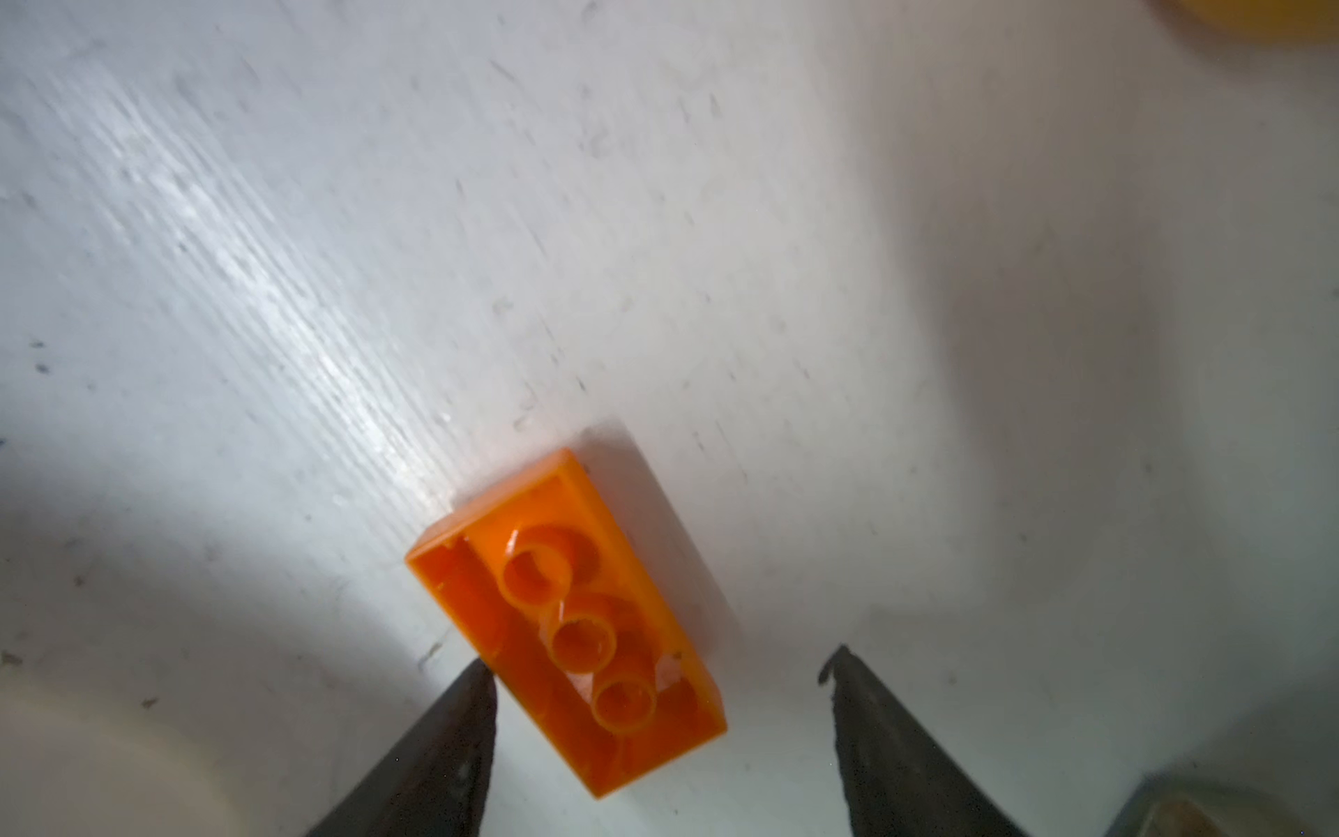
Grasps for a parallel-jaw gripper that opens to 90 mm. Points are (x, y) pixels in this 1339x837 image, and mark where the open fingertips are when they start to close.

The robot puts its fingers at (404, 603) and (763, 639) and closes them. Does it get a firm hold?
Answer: Yes

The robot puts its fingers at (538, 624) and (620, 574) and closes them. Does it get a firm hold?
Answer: No

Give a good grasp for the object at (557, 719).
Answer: [[473, 675], [706, 548]]

